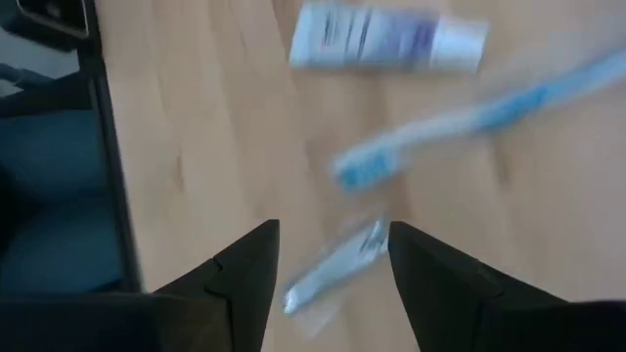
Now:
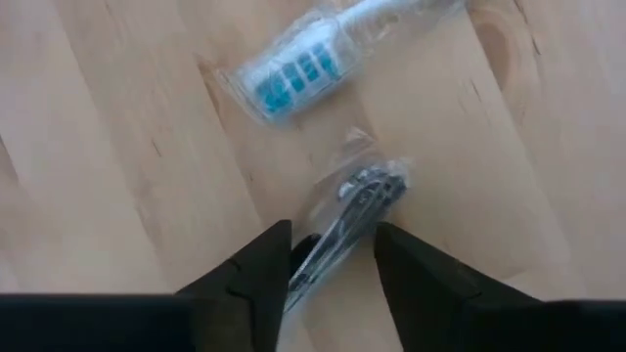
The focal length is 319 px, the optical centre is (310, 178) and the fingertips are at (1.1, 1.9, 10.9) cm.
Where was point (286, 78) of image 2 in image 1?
[359, 172]
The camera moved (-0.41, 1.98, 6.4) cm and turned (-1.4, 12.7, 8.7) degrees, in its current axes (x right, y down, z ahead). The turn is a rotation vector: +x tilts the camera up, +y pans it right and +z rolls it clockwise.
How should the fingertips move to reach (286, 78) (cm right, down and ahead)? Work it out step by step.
In image 1: (359, 172)
Lens distortion: small
Without the rotation = (359, 172) rotated by (1.4, -12.7, -8.7) degrees = (286, 162)
Shift in y = 162 − 78 = 84 px
Pixels from centre = 162 − 178 = -16 px
Depth = (focal length × move down − pixels from centre × move ahead) / shift = (319 × 1.98 − (-16) × 6.4) / 84 = (631.62 − (-102.4)) / 84 = 734.02 / 84 = 8.7 cm
Right of the camera = (x − centre x) × depth / focal length = (286 − 310) × 8.7 / 319 = -0.7 cm
Down from the camera = (y − centre y) × depth / focal length = (78 − 178) × 8.7 / 319 = -2.7 cm
From the fingertips = (right, down, depth) − fingertips = (-0.7, -2.7, 8.7) − (1.1, 1.9, 10.9) = (-1.8, -4.6, -2.2) cm
Would closing now pinch that exact spot? no
